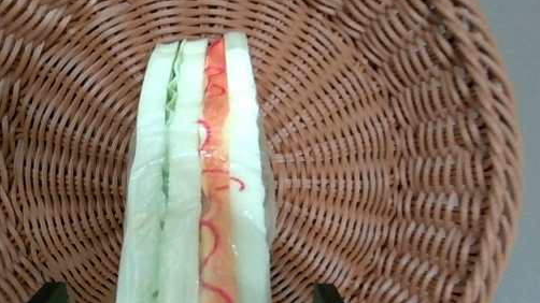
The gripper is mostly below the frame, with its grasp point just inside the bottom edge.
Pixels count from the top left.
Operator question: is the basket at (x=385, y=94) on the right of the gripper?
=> yep
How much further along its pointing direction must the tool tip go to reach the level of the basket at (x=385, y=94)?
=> The forward distance from the fingertips along the tool axis to the basket at (x=385, y=94) is 3.1in.
